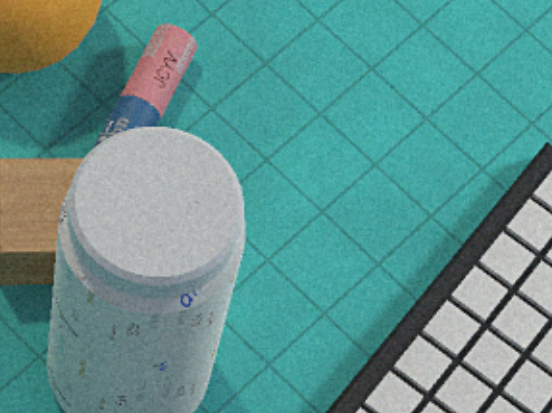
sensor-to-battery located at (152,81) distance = 90 cm
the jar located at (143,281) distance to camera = 73 cm
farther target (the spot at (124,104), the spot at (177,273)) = the spot at (124,104)
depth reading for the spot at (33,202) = 86 cm
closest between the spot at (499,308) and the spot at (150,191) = the spot at (150,191)
